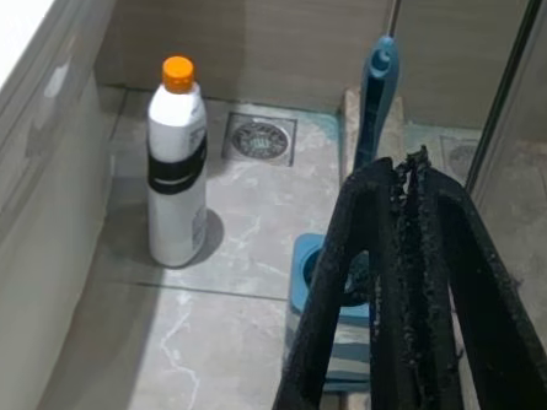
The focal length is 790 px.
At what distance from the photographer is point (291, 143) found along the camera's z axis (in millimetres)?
1054

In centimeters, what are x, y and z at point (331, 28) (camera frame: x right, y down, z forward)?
(7.4, -22.8, 102.4)

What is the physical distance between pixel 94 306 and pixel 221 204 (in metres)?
0.207

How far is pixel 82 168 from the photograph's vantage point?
0.822 meters

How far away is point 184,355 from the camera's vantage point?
82.3cm

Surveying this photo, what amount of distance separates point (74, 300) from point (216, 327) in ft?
0.496

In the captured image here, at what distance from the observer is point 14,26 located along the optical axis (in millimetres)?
539

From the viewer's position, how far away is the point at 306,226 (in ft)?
3.144

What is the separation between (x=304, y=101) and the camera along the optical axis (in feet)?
3.601

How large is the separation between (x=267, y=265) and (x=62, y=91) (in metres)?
0.413

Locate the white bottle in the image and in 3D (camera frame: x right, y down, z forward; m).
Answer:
(177, 162), at (-0.091, -0.041, 0.763)

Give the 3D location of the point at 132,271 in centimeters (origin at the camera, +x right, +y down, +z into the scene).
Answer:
(-15.7, 7.3, 88.8)

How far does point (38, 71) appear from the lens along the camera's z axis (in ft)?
1.739

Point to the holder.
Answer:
[331,322]

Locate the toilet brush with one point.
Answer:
(376,96)

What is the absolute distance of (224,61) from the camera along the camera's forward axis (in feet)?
3.497
